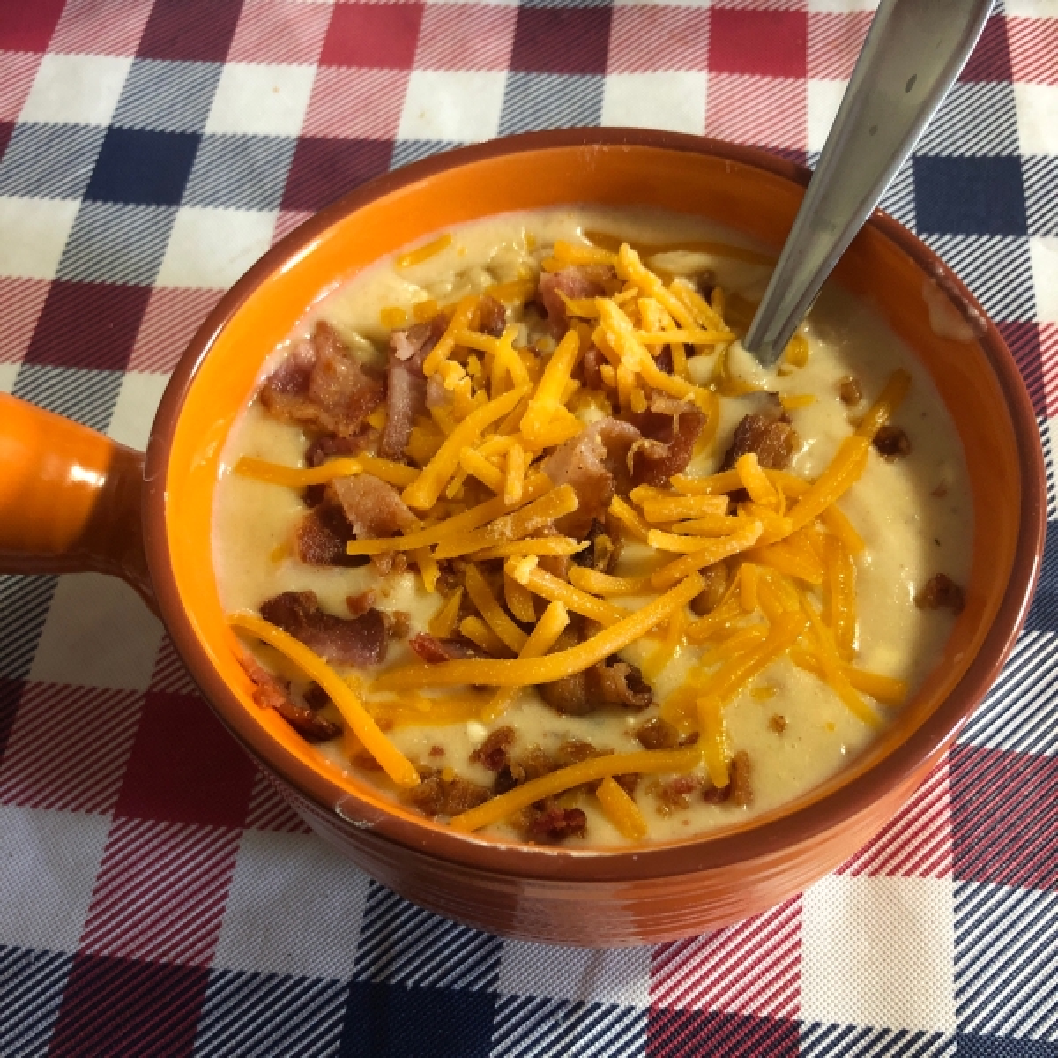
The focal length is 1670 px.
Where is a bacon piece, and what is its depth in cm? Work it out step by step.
Pixel: (408, 383)
Opposite edges: (388, 457), (422, 323)
Size in pixels = √((422 - 388)² + (457 - 323)²) = 138 px
Physical size ≈ 2.2 cm
Depth = focal length · physical size / size in pixels = 1670 · 2.2 / 138 = 26.6 cm
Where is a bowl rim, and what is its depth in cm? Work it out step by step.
Pixel: (665, 854)
Opposite edges: (150, 501), (1018, 628)
Size in pixels = √((1018 - 150)² + (628 - 501)²) = 877 px
Physical size ≈ 12.0 cm
Depth = focal length · physical size / size in pixels = 1670 · 12.0 / 877 = 22.9 cm
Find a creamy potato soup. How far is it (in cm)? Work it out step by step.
Pixel: (586, 529)
Opposite edges: (216, 514), (967, 551)
Size in pixels = √((967 - 216)² + (551 - 514)²) = 752 px
Physical size ≈ 11.5 cm
Depth = focal length · physical size / size in pixels = 1670 · 11.5 / 752 = 25.5 cm
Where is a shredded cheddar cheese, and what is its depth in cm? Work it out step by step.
Pixel: (575, 780)
Opposite edges: (452, 819), (697, 750)
Size in pixels = √((697 - 452)² + (819 - 750)²) = 255 px
Physical size ≈ 3.6 cm
Depth = focal length · physical size / size in pixels = 1670 · 3.6 / 255 = 23.6 cm
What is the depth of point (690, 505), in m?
0.250
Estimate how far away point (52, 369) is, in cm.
33.0
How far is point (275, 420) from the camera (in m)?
0.277
